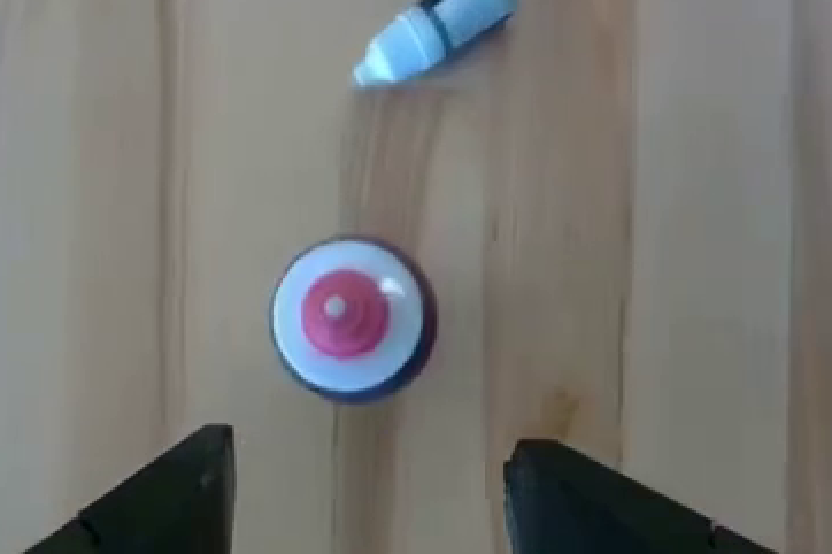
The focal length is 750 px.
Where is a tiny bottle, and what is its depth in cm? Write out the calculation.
Location: (467, 5)
Opposite edges: (414, 8), (450, 59)
Apparent size = √((450 − 414)² + (59 − 8)²) = 62 px
Physical size ≈ 1.7 cm
Distance from the camera = focal length × physical size ÷ apparent size = 750 × 1.7 ÷ 62 = 20.6 cm
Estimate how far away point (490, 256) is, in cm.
22.3
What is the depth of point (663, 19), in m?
0.218
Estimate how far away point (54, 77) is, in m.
0.240
